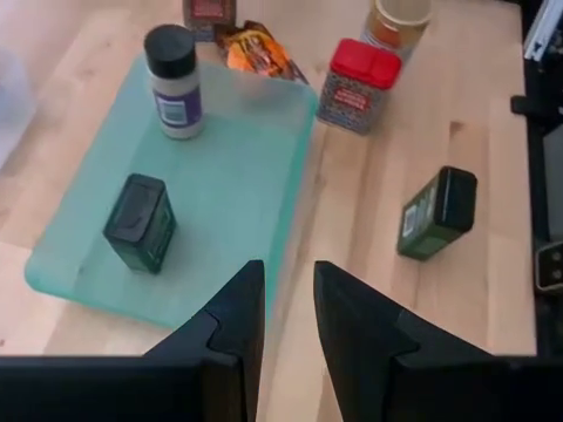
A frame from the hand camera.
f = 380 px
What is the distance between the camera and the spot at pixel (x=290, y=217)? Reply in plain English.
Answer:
38.7 cm or so.
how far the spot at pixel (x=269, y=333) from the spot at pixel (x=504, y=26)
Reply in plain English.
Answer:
It comes to 53.5 cm.
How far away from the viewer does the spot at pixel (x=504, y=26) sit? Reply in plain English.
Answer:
Its depth is about 55.5 cm.
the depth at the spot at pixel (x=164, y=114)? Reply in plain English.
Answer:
It's 37.0 cm away.
